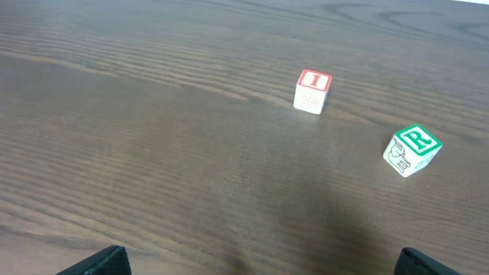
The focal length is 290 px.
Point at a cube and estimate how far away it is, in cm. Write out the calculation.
Position in the image: (414, 146)
Edge pixels: (395, 168), (427, 130)
Apparent span = sqrt((427 - 395)^2 + (168 - 130)^2) = 50 px
Physical span ≈ 4.2 cm
Distance = focal length * physical span / apparent span = 290 * 4.2 / 50 = 24.4 cm
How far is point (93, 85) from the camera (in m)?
0.326
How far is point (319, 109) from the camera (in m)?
0.300
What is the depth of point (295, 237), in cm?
22.1
